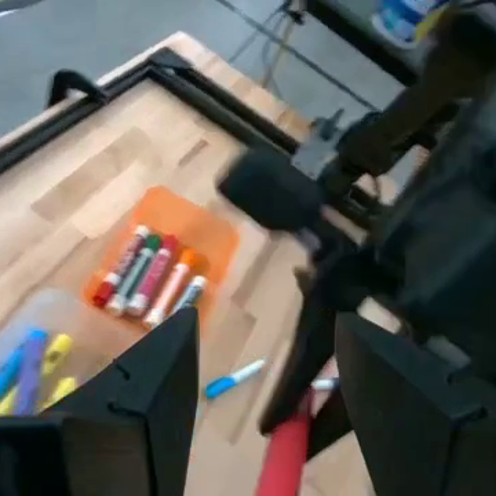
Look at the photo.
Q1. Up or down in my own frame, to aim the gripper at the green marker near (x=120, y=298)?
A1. down

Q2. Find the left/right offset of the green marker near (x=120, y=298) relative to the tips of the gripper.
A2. 13.7 cm to the left

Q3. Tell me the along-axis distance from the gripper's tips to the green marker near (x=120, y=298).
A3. approximately 35.5 cm

